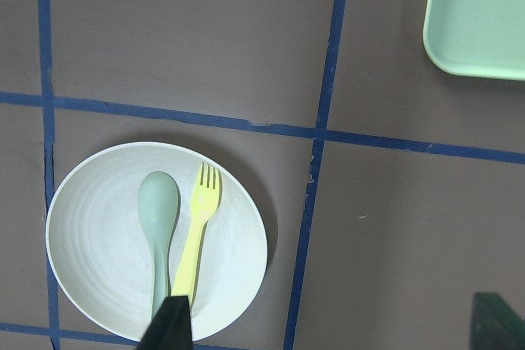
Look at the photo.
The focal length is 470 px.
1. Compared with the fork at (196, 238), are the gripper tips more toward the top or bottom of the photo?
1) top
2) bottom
2) bottom
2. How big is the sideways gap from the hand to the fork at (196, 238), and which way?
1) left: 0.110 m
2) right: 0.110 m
1) left: 0.110 m
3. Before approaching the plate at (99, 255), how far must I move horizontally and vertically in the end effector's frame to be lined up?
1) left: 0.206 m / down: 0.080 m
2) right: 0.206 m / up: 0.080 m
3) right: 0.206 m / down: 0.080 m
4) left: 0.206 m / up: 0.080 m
1) left: 0.206 m / down: 0.080 m
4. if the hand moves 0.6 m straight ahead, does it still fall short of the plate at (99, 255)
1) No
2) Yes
1) No
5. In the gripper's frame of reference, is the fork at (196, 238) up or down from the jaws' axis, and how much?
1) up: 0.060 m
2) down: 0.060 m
2) down: 0.060 m
